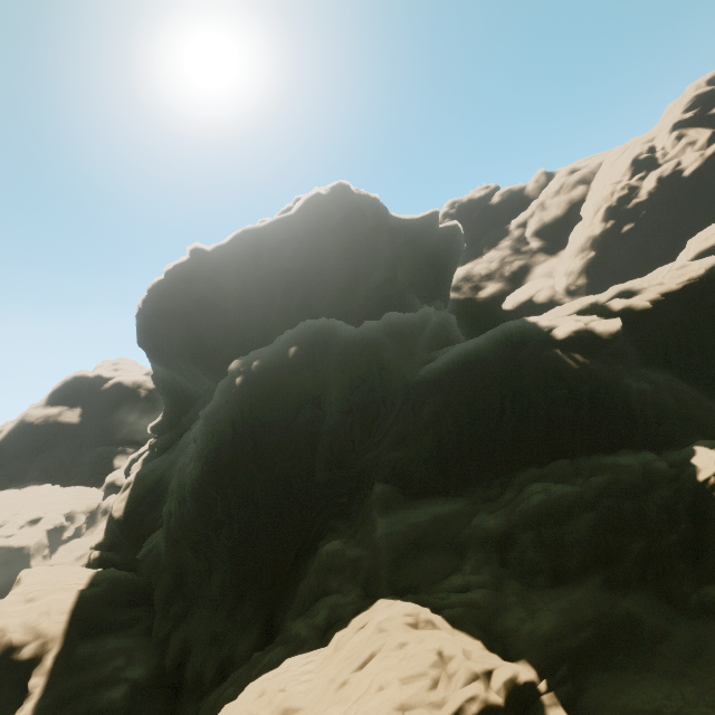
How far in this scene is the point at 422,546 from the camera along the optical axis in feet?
58.6

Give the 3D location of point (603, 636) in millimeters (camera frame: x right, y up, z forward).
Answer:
(8376, -9478, 12156)

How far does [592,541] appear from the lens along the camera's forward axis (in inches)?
596

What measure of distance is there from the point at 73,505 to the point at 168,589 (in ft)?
195

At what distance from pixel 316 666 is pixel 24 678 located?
2620 centimetres

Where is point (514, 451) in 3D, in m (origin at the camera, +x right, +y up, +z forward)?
(10.04, -6.04, 22.86)

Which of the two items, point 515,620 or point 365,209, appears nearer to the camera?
point 515,620

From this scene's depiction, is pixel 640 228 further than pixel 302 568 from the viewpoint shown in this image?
Yes

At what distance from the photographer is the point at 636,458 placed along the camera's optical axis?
18.1m

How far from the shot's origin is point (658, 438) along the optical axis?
20.0 meters

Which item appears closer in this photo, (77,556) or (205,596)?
(205,596)

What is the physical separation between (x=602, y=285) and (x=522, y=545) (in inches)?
2653

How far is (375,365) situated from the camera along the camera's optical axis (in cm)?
2584

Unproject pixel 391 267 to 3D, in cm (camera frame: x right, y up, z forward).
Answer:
(470, 1240, 4928)

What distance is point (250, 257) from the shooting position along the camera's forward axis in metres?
43.0

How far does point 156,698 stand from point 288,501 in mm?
13523

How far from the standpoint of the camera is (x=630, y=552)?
14336 mm

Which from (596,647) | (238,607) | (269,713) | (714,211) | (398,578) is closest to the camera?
(269,713)

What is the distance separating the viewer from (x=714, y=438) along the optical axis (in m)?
19.6

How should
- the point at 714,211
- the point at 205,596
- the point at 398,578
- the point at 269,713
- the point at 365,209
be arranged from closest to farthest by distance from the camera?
the point at 269,713 < the point at 398,578 < the point at 205,596 < the point at 365,209 < the point at 714,211

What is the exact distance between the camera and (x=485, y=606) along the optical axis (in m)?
13.3

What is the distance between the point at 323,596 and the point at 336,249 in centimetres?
3661

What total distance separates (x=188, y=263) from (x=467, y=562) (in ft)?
150
